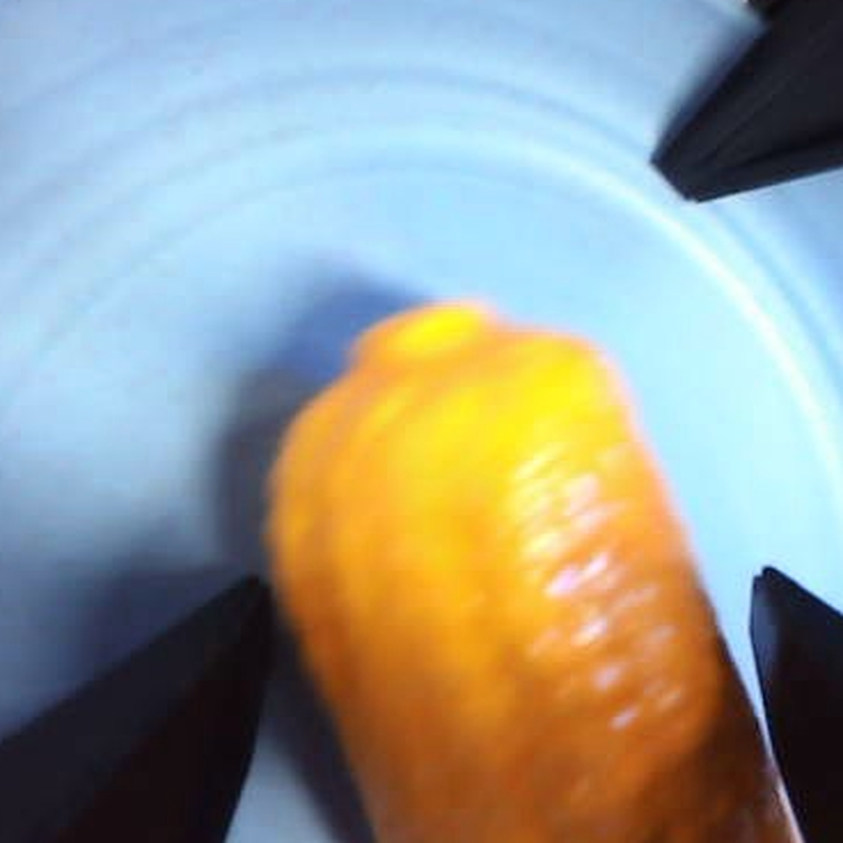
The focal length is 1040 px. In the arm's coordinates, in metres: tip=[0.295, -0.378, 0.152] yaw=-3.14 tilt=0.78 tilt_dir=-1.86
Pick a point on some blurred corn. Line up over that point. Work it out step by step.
Blurred corn: at (500, 605)
Spot straight below the gripper: (523, 601)
Gap right in the picture ≈ -0.009 m
Gap up in the picture ≈ -0.003 m
Picture right, in the arm's axes = (cos(yaw), sin(yaw)) = (cos(-3.14), sin(-3.14)) = (-1.000, -0.002)
Picture up, in the arm's axes = (-sin(yaw), cos(yaw)) = (0.002, -1.000)
Move = gap right × picture right + gap up × picture up = -0.009 × (-1.000, -0.002) + (-0.003) × (0.002, -1.000) = (0.009, 0.003) m
Target = tip + move = (0.295, -0.378) + (0.009, 0.003) = (0.304, -0.375) m
Distance to move = √(0.009² + 0.003²) = 0.009 m
Lined up already (within 0.02 m)? 0.009 < 0.02, so yes
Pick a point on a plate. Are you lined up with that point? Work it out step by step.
Plate: at (40, 216)
Spot straight below the gripper: (523, 601)
Gap right in the picture ≈ -0.060 m
Gap up in the picture ≈ 0.044 m
Picture right, in the arm's axes = (cos(yaw), sin(yaw)) = (cos(-3.14), sin(-3.14)) = (-1.000, -0.002)
Picture up, in the arm's axes = (-sin(yaw), cos(yaw)) = (0.002, -1.000)
Move = gap right × picture right + gap up × picture up = -0.060 × (-1.000, -0.002) + 0.044 × (0.002, -1.000) = (0.060, -0.044) m
Target = tip + move = (0.295, -0.378) + (0.060, -0.044) = (0.355, -0.422) m
Distance to move = √(0.060² + (-0.044)²) = 0.074 m
Lined up (within 0.02 m)? 0.074 ≥ 0.02, so no
